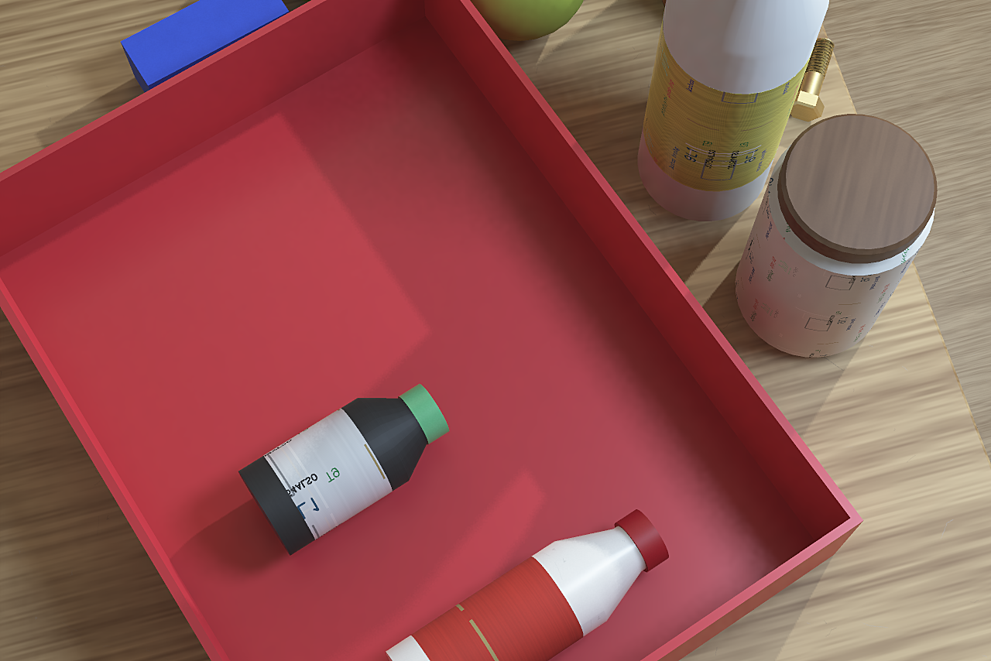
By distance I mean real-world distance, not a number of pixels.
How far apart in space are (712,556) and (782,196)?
7.91 inches

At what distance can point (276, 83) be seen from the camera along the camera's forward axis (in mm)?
950

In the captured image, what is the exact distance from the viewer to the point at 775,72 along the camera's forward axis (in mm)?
787

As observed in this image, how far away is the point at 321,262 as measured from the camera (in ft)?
3.050

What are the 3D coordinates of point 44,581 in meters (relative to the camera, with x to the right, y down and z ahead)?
(-0.238, 0.133, 0.868)

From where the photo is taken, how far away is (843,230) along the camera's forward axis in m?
0.783

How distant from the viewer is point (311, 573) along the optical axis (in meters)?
0.867

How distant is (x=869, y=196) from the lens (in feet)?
2.591

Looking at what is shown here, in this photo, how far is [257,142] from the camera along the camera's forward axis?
95.6 cm

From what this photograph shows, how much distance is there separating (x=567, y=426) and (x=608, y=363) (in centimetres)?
4.4

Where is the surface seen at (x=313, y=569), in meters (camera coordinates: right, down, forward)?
(-0.096, 0.126, 0.868)

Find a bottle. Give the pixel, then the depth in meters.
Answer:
(342, 464), 0.836 meters

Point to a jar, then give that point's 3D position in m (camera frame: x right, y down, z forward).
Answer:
[834, 234], at (0.162, -0.046, 0.783)

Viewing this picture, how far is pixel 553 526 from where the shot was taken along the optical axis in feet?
2.874

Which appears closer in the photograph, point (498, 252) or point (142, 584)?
point (142, 584)

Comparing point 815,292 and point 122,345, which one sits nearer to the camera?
point 815,292

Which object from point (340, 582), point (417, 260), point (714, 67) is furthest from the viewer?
point (417, 260)

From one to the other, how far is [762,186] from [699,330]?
0.132 metres

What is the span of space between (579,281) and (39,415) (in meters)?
0.307
